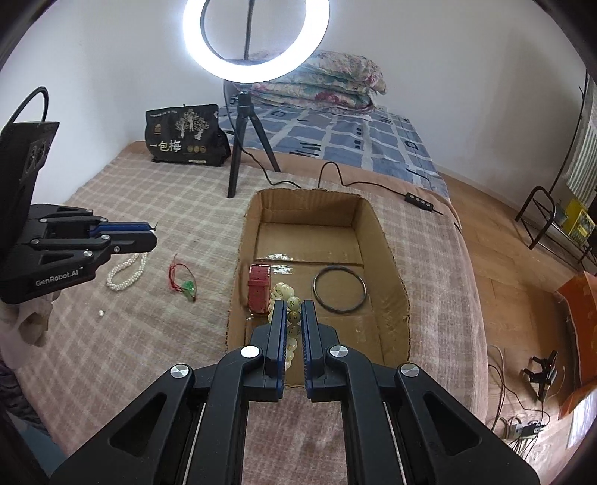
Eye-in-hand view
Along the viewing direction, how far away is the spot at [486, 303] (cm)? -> About 64.8 centimeters.
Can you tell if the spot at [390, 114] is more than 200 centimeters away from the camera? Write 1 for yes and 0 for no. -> 0
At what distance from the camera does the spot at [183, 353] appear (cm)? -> It's roughly 21.6 centimeters from the lens.
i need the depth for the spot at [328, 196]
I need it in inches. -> 13.1 inches from the camera.
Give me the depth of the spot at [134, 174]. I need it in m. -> Somewhere near 0.459 meters.
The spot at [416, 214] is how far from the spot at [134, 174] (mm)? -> Best guess: 664 millimeters.
